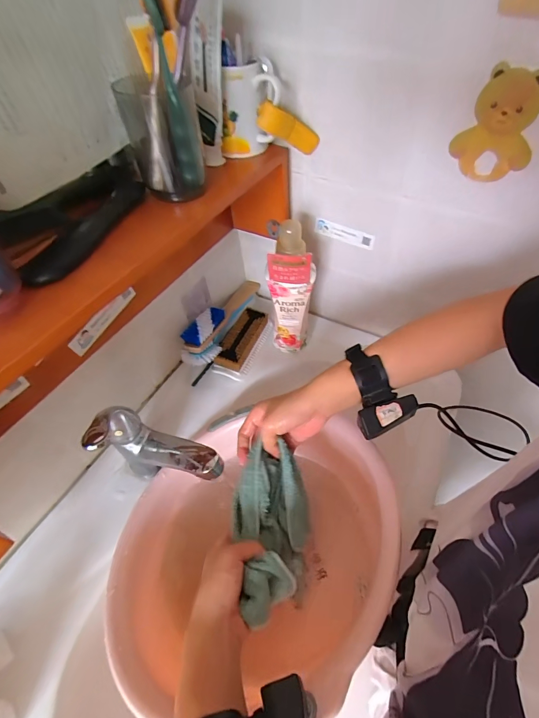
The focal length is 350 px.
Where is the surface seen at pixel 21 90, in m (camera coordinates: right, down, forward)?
(-0.191, -0.210, 0.301)

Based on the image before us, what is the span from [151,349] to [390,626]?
0.472 m

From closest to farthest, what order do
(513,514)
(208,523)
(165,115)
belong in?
(513,514) → (165,115) → (208,523)

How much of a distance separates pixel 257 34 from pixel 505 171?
0.340 m

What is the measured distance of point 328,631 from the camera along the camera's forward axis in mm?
427

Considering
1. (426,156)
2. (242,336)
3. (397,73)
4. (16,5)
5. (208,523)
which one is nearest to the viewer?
(16,5)

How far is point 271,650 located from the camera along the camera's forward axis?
423mm

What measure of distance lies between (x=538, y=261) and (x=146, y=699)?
2.181 ft

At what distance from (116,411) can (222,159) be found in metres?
0.351

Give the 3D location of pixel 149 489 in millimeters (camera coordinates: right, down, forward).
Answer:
(-172, 195, 534)

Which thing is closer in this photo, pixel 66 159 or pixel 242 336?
pixel 66 159

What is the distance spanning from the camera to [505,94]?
0.351 meters

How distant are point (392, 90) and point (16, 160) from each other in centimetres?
39.0

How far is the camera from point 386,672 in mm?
317

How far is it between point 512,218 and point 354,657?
52.2 cm

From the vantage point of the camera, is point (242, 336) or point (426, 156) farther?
point (242, 336)

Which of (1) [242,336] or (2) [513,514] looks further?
(1) [242,336]

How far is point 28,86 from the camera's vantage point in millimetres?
305

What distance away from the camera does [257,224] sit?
0.609 meters

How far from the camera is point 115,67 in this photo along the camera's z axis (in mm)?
362

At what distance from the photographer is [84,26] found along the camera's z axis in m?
0.329

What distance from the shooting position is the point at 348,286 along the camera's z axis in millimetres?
627

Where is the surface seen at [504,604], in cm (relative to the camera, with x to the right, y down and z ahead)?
(13.1, 13.7, 17.9)
